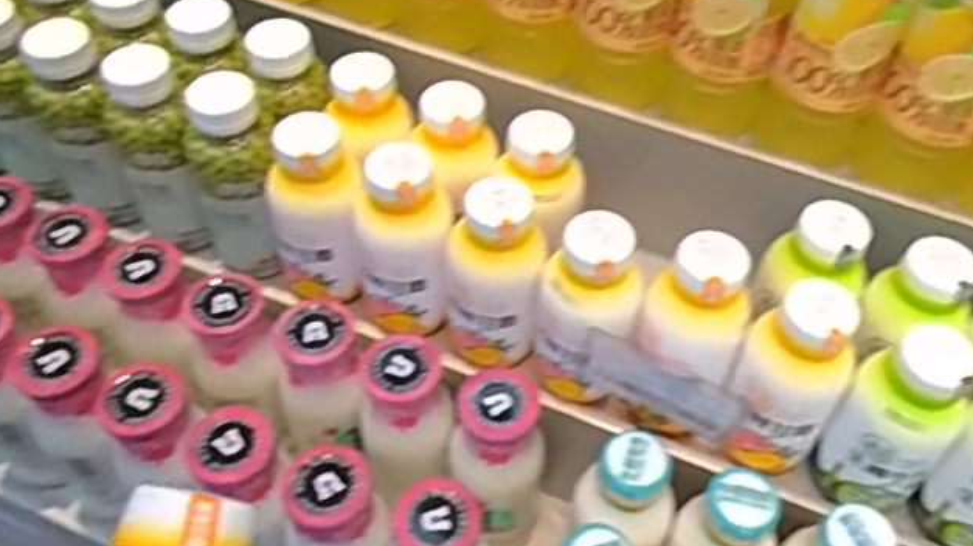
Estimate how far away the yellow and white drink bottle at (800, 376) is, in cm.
53.2
